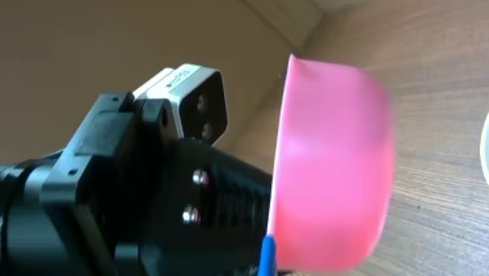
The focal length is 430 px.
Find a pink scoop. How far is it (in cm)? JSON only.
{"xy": [333, 157], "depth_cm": 12.0}
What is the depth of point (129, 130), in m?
0.16
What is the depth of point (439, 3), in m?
0.60
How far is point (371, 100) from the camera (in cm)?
12.9
